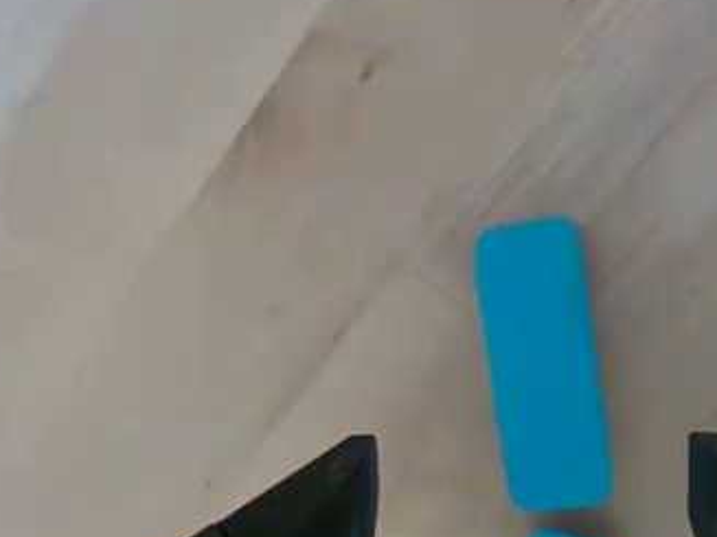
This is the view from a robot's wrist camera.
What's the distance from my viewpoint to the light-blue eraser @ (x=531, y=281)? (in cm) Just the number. 13.5
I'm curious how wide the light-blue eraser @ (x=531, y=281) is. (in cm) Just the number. 2.1
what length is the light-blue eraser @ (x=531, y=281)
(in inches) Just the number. 2.2
